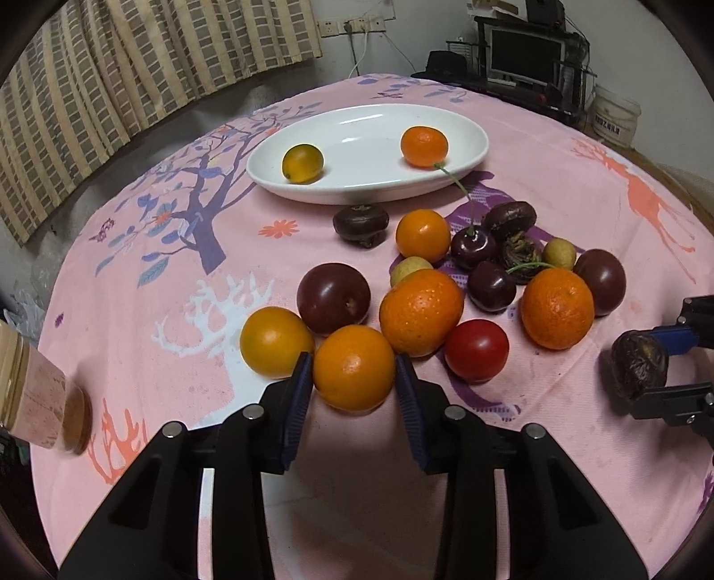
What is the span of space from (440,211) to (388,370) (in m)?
0.144

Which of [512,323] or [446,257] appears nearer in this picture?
[512,323]

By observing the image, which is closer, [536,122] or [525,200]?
[525,200]

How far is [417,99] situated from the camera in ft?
1.364

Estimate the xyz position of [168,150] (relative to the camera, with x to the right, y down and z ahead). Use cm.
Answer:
(-70.0, -54.5, 76.2)

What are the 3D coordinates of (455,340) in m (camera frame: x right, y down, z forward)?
(0.046, 0.021, 0.116)

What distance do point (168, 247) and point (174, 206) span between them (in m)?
0.097

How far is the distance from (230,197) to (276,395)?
0.258m

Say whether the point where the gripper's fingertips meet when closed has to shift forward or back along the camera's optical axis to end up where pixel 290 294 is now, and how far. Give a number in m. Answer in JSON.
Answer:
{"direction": "forward", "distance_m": 0.044}

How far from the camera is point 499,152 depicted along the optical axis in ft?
0.833

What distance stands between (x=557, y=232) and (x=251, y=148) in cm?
41.3

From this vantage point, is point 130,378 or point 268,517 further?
point 130,378

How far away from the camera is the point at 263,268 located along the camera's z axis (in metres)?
0.191

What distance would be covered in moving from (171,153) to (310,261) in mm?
1029

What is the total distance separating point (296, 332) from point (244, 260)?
10.3cm

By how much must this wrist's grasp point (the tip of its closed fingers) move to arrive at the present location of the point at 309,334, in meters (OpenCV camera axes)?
(-0.021, -0.015, 0.002)

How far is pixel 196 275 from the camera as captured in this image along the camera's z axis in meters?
0.203

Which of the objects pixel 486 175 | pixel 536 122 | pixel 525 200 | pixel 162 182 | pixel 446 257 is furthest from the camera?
pixel 162 182

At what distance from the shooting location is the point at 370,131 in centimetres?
31.7

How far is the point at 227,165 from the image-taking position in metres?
0.341

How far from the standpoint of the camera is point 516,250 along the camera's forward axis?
14.6cm

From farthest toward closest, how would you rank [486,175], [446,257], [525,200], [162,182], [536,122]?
[162,182], [536,122], [486,175], [525,200], [446,257]

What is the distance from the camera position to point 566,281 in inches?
4.25

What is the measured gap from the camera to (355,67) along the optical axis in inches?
35.61

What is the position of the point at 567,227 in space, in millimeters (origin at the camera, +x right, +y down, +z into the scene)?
(180, -55, 174)

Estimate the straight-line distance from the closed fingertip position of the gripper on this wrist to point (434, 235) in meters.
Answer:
0.087

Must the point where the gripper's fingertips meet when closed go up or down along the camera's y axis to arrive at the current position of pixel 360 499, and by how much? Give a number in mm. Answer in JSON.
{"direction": "down", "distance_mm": 56}
